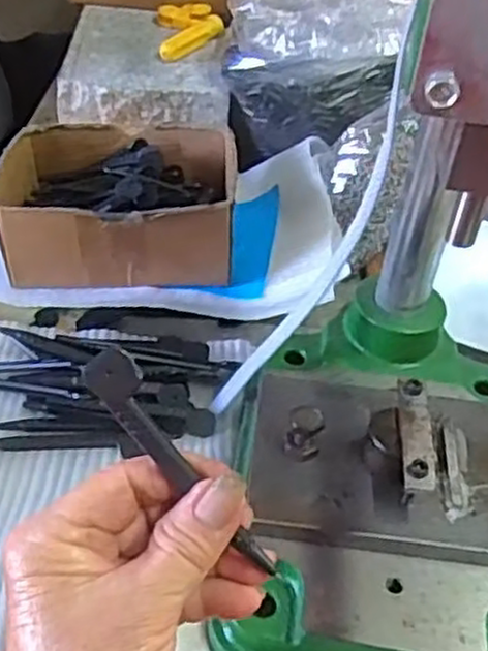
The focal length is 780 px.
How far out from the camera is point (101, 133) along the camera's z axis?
0.595 meters

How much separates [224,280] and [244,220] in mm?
75

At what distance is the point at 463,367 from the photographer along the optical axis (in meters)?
0.498

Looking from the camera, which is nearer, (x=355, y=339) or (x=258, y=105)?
(x=355, y=339)

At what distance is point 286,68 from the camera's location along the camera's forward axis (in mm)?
600

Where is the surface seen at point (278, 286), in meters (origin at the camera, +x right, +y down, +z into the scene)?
(0.024, -0.027, 0.545)

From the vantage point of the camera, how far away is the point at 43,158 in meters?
0.592

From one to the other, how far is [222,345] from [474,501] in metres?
0.197

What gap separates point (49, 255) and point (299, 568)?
27.6 cm

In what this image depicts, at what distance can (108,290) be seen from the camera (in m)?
0.539

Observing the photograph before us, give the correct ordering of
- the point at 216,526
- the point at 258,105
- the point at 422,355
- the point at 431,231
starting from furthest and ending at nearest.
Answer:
the point at 258,105 > the point at 422,355 > the point at 431,231 > the point at 216,526

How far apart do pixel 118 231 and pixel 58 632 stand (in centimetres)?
31.9

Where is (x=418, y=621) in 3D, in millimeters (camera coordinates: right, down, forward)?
(79, 134, 355)

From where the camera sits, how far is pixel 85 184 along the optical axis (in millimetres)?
571

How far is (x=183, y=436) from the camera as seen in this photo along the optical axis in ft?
1.513

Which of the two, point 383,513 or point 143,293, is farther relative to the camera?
point 143,293

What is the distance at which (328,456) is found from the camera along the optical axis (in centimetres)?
40.3

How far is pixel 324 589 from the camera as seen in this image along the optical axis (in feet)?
1.193

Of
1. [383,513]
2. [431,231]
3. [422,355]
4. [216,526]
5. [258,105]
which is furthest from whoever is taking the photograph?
[258,105]

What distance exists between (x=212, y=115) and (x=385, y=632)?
1.417 ft

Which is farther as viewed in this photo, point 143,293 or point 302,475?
point 143,293

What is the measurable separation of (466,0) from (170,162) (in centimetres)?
39.3

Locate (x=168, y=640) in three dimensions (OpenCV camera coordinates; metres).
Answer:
(-0.024, 0.097, 0.240)
